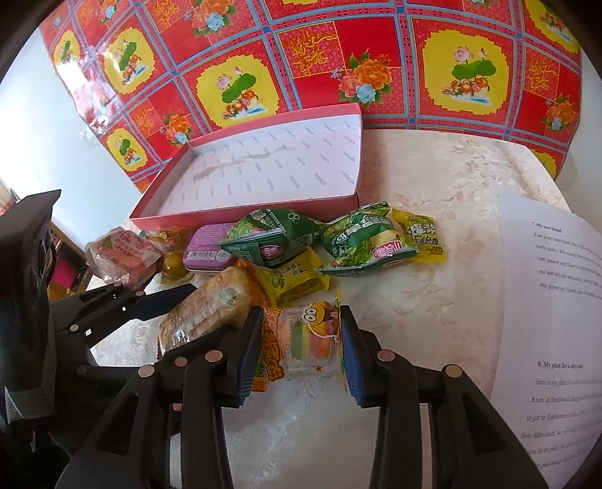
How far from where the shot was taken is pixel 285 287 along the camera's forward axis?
0.466ft

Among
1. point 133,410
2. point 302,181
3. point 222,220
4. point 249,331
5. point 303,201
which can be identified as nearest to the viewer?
point 133,410

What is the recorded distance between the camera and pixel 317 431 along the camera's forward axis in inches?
4.03

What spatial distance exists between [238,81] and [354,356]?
31.8 cm

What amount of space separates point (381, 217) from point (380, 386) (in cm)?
9.6

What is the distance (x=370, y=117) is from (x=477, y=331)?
0.861ft

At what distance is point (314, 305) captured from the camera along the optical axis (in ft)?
0.37

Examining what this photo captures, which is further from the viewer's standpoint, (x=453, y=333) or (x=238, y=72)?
(x=238, y=72)

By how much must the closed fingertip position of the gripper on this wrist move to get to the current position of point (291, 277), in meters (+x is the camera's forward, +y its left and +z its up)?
(0.014, 0.008, 0.021)

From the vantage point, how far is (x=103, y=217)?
25.55 inches

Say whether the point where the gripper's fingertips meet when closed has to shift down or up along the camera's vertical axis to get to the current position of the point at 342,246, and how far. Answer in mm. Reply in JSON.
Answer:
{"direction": "up", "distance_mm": 39}

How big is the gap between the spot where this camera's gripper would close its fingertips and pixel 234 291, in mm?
48

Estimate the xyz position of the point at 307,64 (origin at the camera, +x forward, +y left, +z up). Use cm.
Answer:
(20.4, -0.7, 21.7)

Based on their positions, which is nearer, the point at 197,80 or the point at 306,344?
the point at 306,344

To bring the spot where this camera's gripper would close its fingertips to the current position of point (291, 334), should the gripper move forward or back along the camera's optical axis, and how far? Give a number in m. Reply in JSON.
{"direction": "back", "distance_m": 0.025}

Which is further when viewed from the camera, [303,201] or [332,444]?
[303,201]

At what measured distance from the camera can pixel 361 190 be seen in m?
0.20

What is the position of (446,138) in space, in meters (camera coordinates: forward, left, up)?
(0.208, -0.170, 0.134)

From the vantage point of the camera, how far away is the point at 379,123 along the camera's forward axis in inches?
9.93

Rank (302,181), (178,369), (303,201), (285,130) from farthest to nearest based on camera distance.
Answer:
(285,130)
(302,181)
(303,201)
(178,369)

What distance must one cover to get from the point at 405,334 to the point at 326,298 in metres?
0.06

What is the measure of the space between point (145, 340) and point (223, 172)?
21.9 cm

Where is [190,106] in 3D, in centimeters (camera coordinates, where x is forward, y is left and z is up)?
(26.6, 16.6, 21.8)

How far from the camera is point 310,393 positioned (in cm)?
11.7

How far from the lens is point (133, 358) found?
158 mm

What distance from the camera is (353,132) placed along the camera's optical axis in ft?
0.82

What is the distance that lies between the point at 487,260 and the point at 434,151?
0.448ft
